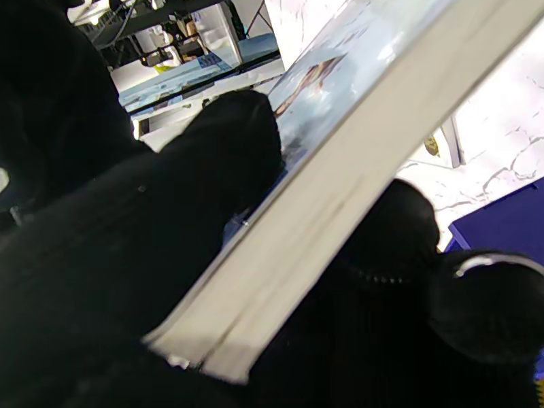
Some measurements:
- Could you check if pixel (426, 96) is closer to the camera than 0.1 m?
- yes
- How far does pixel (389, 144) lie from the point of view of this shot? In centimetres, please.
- 6.5 cm
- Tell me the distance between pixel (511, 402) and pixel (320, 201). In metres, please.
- 0.055 m
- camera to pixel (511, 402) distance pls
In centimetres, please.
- 6.7 cm
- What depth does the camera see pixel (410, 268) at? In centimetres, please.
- 7.6 cm
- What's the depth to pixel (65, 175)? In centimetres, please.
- 20.9 cm
